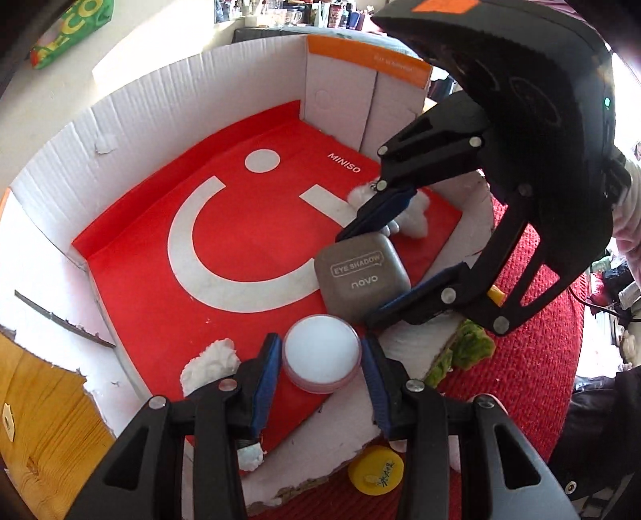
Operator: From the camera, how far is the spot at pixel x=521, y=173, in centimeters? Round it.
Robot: 7 centimeters
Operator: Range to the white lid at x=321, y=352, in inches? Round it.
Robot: 5 inches
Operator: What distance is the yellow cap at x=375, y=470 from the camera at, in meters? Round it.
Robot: 0.10 meters
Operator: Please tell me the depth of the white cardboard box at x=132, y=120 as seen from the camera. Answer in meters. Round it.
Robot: 0.11 meters
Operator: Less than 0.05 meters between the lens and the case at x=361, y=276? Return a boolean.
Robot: False
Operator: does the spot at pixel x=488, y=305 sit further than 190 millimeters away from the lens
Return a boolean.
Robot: False
